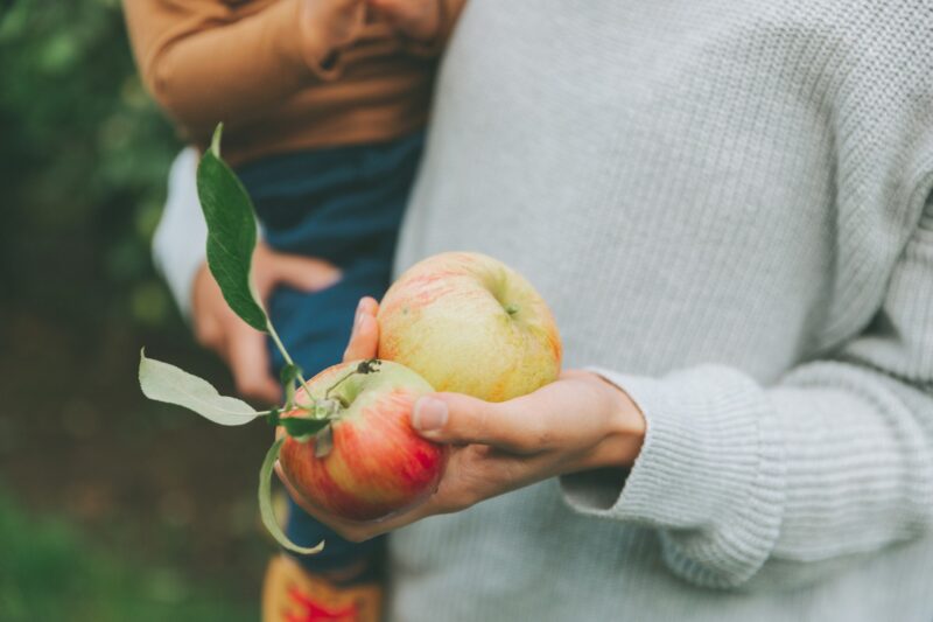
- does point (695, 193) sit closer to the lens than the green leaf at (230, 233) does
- no
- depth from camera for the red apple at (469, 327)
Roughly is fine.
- about 65 centimetres
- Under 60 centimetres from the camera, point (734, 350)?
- no
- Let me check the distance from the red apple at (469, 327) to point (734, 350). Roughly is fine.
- about 19 centimetres
